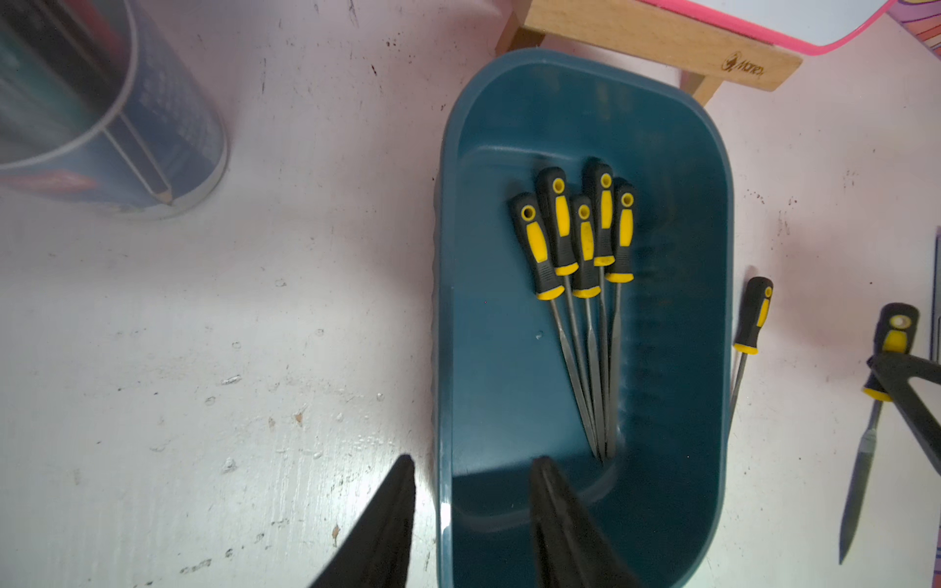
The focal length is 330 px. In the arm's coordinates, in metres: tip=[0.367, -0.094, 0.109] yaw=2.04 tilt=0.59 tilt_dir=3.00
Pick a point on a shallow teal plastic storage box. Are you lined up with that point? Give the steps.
Shallow teal plastic storage box: at (547, 109)
Spot straight below the gripper: (442, 433)
Offset right in the picture ≈ 0.064 m
Offset up in the picture ≈ 0.139 m
Picture right, in the arm's axes = (cos(yaw), sin(yaw)) = (cos(2.04), sin(2.04)) = (-0.452, 0.892)
Picture up, in the arm's axes = (-sin(yaw), cos(yaw)) = (-0.892, -0.452)
Move = offset right * picture right + offset up * picture up = 0.064 * (-0.452, 0.892) + 0.139 * (-0.892, -0.452) = (-0.153, -0.006) m
New position = tip + move = (0.367, -0.094) + (-0.153, -0.006) = (0.214, -0.100) m
Length of the move = sqrt((-0.153)^2 + (-0.006)^2) = 0.153 m
Lined up (within 0.02 m)? 0.153 >= 0.02, so no
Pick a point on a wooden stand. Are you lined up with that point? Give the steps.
Wooden stand: at (632, 27)
Spot straight below the gripper: (442, 433)
Offset right in the picture ≈ 0.099 m
Offset up in the picture ≈ 0.173 m
Picture right, in the arm's axes = (cos(yaw), sin(yaw)) = (cos(2.04), sin(2.04)) = (-0.452, 0.892)
Picture up, in the arm's axes = (-sin(yaw), cos(yaw)) = (-0.892, -0.452)
Move = offset right * picture right + offset up * picture up = 0.099 * (-0.452, 0.892) + 0.173 * (-0.892, -0.452) = (-0.199, 0.010) m
New position = tip + move = (0.367, -0.094) + (-0.199, 0.010) = (0.168, -0.084) m
Length of the move = sqrt((-0.199)^2 + 0.010^2) = 0.199 m
Lined up (within 0.02 m)? 0.199 >= 0.02, so no
